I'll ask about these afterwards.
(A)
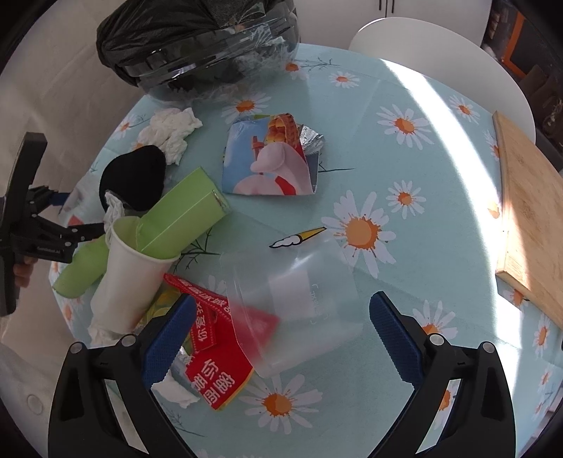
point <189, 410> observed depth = 5 in
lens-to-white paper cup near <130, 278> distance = 5 in
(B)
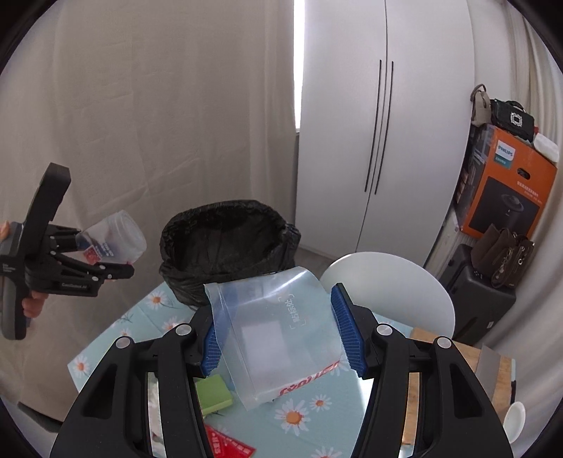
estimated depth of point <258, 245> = 20 in
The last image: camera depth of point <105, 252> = 7 in
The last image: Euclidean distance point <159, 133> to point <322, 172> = 39 in
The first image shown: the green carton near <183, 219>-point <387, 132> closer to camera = the green carton near <183, 219>
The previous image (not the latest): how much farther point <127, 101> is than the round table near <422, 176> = 10 in
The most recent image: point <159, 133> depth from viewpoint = 21 in
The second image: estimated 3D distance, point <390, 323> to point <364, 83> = 44 in
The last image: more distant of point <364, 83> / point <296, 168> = point <296, 168>
